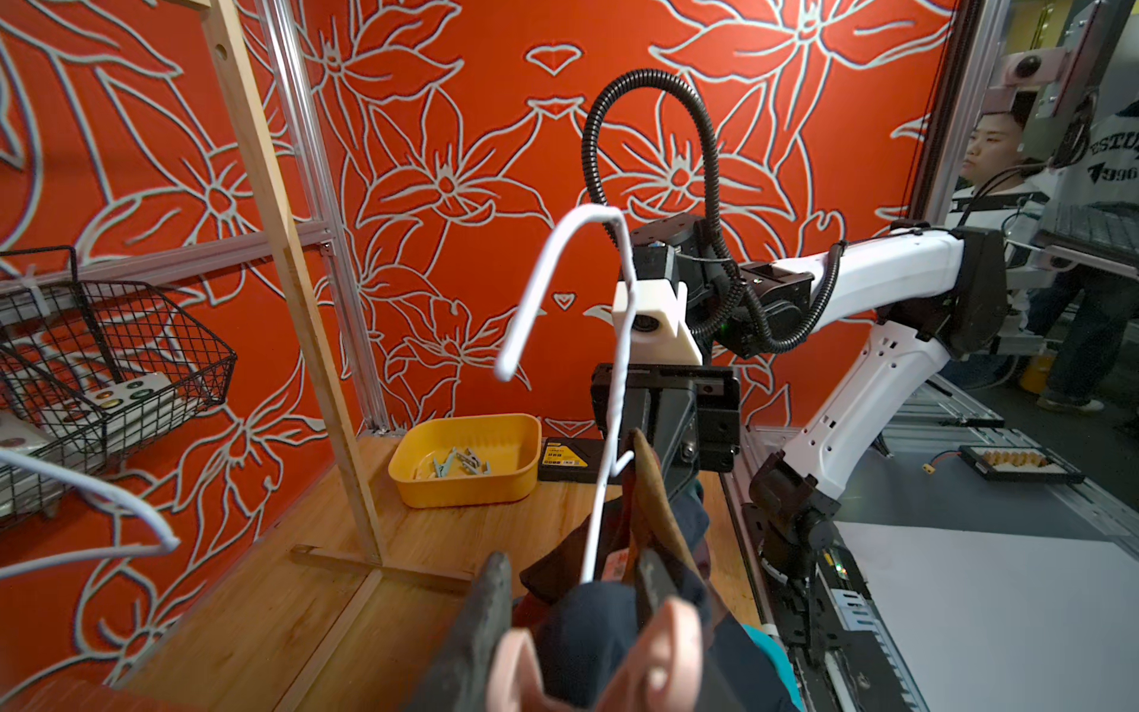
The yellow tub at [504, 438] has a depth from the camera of 77.2 cm.
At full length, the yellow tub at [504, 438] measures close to 25.1 cm.
